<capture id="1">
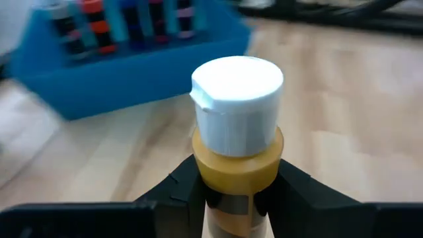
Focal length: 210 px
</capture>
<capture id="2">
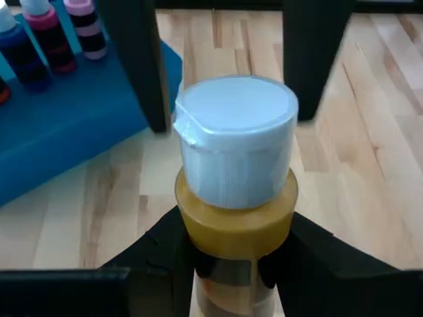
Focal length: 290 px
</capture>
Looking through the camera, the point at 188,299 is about 8 cm away.
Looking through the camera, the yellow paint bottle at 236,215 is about 7 cm away.
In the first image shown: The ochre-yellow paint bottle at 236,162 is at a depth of 7 cm.
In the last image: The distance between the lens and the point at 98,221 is 27 cm.
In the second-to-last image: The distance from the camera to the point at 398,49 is 37 cm.
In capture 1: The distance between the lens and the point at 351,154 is 22 cm.
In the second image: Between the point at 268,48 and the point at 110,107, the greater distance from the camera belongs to the point at 268,48.
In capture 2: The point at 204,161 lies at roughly 6 cm from the camera.
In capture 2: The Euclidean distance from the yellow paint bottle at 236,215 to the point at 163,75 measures 4 cm.
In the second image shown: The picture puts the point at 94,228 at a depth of 26 cm.
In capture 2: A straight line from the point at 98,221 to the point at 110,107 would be 11 cm long.
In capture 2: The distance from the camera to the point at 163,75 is 8 cm.
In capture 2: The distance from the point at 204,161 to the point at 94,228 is 24 cm.
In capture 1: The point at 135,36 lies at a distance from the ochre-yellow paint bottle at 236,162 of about 32 cm.
